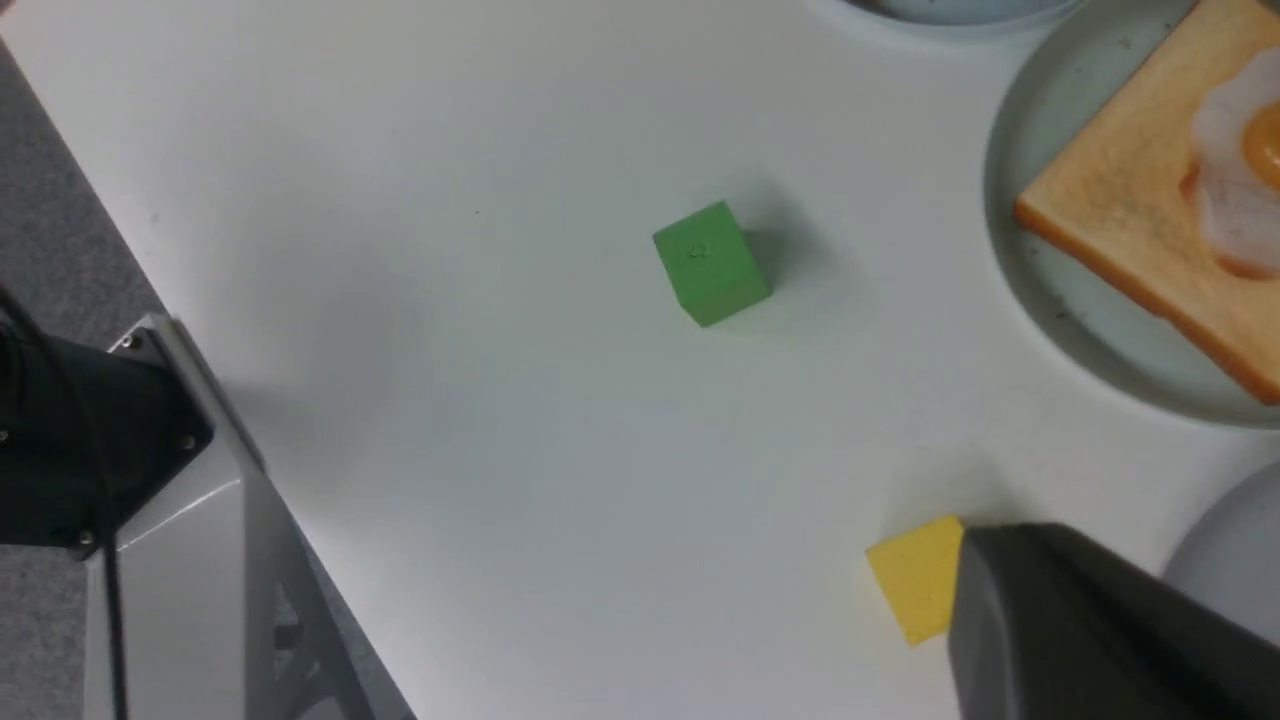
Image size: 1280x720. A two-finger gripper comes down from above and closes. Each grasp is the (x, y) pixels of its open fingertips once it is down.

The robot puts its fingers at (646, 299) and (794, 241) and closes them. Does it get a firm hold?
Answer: Yes

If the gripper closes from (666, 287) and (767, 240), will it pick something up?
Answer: Yes

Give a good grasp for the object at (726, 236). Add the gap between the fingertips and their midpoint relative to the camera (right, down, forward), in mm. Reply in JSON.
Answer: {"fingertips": [[662, 301], [778, 243]], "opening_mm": 57, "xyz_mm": [26, -45, 397]}

